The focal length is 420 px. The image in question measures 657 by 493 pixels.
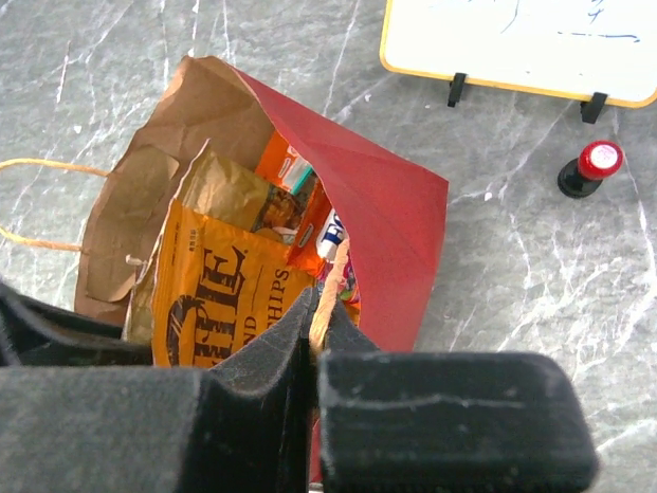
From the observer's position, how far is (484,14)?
442mm

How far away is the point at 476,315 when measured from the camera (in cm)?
45.4

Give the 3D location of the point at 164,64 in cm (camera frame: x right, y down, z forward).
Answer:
(-24.0, -26.7, 60.9)

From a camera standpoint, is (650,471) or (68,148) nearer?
(650,471)

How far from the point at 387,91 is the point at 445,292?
25.9 cm

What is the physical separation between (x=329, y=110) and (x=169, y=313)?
359 millimetres

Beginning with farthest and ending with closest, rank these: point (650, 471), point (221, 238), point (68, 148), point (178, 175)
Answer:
point (68, 148), point (650, 471), point (178, 175), point (221, 238)

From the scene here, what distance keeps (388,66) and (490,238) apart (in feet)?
0.774

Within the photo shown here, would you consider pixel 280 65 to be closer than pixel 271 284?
No

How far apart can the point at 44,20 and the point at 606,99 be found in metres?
0.824

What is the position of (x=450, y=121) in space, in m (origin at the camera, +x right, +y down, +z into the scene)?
(0.146, -0.151, 0.496)

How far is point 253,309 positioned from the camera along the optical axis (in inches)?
12.72

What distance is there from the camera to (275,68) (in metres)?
0.564

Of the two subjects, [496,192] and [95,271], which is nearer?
[95,271]

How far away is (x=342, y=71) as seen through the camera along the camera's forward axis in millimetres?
540

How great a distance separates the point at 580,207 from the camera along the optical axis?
1.464ft

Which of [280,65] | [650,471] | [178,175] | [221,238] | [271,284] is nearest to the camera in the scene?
[221,238]

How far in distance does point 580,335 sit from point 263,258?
340mm

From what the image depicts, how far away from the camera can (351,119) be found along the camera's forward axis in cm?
52.6

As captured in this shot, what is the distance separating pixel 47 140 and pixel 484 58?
2.073 ft

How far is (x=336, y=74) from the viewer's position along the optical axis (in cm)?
54.1

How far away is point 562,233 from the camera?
0.446m

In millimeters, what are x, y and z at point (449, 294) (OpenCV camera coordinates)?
(135, 54, 464)
